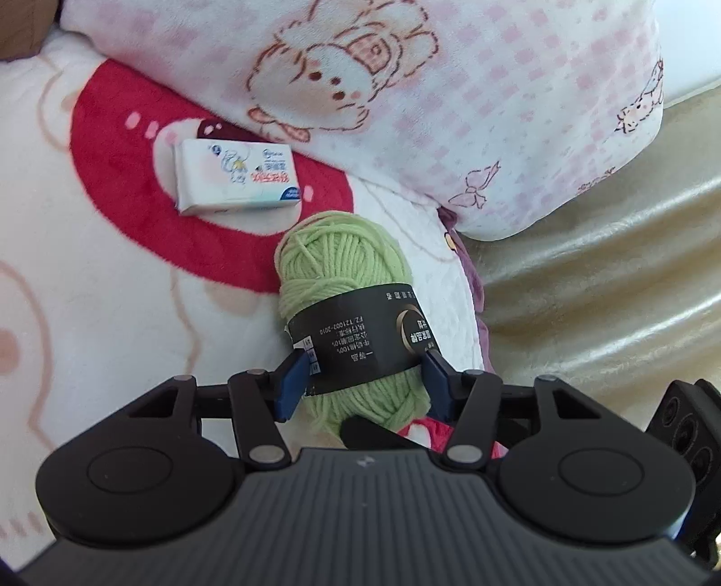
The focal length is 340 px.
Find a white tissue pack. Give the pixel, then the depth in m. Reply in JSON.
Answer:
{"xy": [236, 180], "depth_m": 0.179}

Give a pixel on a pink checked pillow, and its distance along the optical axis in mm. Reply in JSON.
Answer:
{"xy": [495, 112], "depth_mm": 254}

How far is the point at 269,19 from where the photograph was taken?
141mm

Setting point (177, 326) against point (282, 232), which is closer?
point (177, 326)

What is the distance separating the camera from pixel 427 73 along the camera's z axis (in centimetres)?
20.6

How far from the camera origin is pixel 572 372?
519mm

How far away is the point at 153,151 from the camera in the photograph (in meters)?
0.157

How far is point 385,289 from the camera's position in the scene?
14.6 cm

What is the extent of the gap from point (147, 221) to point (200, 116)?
85 millimetres

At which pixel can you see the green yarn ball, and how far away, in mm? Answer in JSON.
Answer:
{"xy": [347, 288], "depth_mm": 150}

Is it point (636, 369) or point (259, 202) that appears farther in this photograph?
point (636, 369)

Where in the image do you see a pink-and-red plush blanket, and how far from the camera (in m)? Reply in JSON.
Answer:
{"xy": [112, 293], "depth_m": 0.126}

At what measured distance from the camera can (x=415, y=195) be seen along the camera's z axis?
343mm

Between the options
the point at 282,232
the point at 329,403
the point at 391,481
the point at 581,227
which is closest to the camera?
the point at 391,481

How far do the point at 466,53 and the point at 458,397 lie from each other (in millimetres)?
222

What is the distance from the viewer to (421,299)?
0.306m

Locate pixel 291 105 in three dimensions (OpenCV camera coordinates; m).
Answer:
(-0.049, -0.118, 0.205)

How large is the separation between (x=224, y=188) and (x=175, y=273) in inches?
2.14

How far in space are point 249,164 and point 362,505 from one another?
0.188 m

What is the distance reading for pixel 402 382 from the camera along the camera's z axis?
139 millimetres

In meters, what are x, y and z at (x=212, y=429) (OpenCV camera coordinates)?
(-0.072, 0.073, 0.139)
